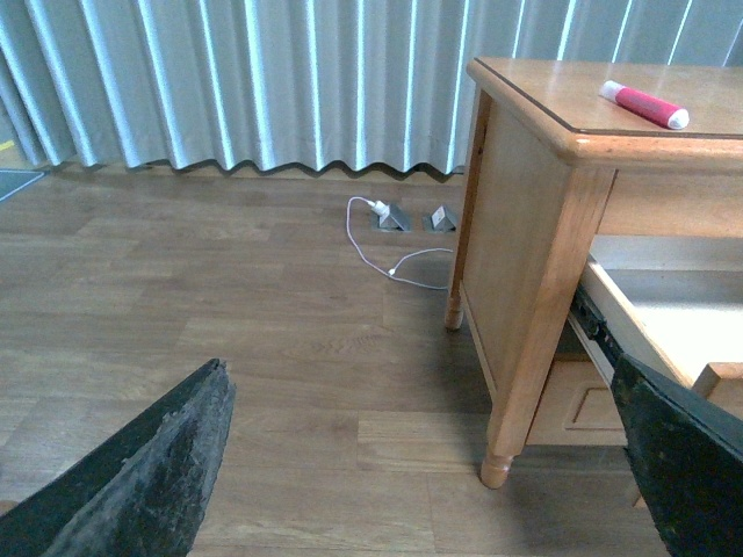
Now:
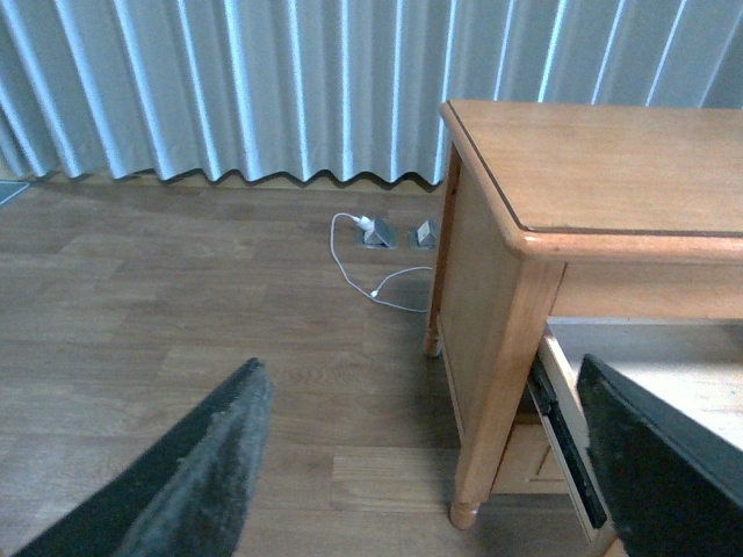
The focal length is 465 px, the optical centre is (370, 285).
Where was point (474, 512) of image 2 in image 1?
[506, 468]
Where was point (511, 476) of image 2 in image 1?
[547, 424]
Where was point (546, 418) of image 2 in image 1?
[593, 341]
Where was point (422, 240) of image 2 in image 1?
[437, 225]
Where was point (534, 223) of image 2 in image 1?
[585, 126]
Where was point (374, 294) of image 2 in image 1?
[392, 272]
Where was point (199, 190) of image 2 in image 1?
[212, 180]
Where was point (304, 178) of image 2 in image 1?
[318, 167]
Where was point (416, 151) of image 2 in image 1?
[428, 141]
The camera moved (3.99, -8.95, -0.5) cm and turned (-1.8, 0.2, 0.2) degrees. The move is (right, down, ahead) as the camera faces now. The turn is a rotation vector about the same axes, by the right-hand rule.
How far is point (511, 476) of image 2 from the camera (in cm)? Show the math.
Match in image 1: (547, 424)
Lens distortion: small
Without the rotation = (547, 424) rotated by (1.8, -0.2, -0.2) degrees = (544, 407)
Shift in y = 407 - 476 = -69 px
Pixels from centre = 407 - 285 = 122 px
Depth = (focal length * move down - pixels from centre * move ahead) / shift = (465 * (-8.95) - 122 * (-0.5)) / (-69) = (-4161.75 - (-61)) / (-69) = -4100.75 / (-69) = 59.4 cm
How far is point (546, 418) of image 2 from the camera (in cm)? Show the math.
Match in image 1: (593, 341)
Lens distortion: small
Without the rotation = (593, 341) rotated by (1.8, -0.2, -0.2) degrees = (590, 325)
Shift in y = 325 - 418 = -93 px
Pixels from centre = 325 - 285 = 40 px
Depth = (focal length * move down - pixels from centre * move ahead) / shift = (465 * (-8.95) - 40 * (-0.5)) / (-93) = (-4161.75 - (-20)) / (-93) = -4141.75 / (-93) = 44.5 cm
